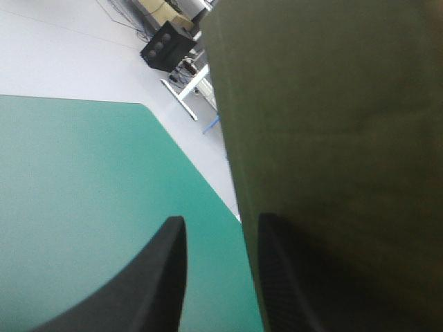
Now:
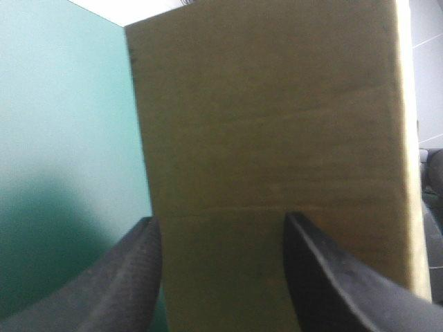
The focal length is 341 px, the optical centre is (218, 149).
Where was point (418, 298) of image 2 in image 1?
on the gripper
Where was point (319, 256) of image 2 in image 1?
on the gripper
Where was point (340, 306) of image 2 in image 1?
on the gripper
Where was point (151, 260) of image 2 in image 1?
on the gripper
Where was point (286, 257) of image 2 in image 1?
on the gripper
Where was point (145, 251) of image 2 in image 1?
on the gripper
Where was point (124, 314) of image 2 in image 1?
on the gripper
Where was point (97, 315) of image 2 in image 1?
on the gripper
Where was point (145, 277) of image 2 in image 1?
on the gripper
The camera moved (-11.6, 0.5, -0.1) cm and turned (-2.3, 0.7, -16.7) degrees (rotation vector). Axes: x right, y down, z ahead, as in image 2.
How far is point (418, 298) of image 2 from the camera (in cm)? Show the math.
Same point in image 1: it moves with the camera, so can't triangulate
Depth ≈ 6.8 cm
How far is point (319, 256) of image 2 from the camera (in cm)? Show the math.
Same point in image 1: it moves with the camera, so can't triangulate
Depth ≈ 8.6 cm
